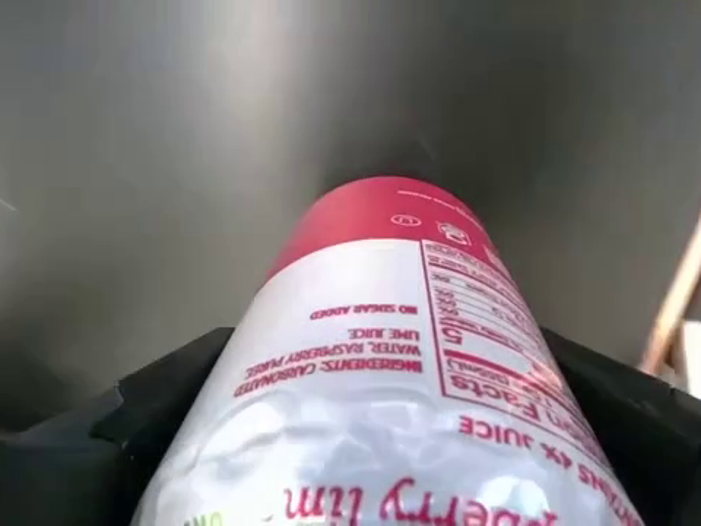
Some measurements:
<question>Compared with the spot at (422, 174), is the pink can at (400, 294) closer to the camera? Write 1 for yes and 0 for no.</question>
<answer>1</answer>
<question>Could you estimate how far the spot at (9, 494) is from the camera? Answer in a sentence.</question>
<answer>Relative to the camera, the spot at (9, 494) sits at a depth of 38 mm.</answer>
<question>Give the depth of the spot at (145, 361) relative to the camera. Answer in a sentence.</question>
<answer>The spot at (145, 361) has a depth from the camera of 209 mm.</answer>
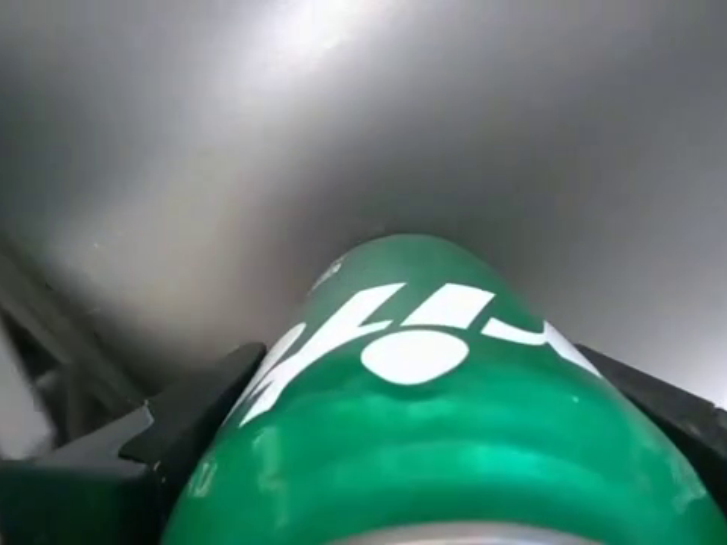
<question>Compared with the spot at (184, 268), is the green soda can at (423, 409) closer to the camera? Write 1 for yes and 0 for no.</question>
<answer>1</answer>
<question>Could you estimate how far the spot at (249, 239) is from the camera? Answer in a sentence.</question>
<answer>Relative to the camera, the spot at (249, 239) sits at a depth of 165 mm.</answer>
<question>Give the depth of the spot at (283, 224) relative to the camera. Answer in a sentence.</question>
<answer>The spot at (283, 224) has a depth from the camera of 163 mm.</answer>
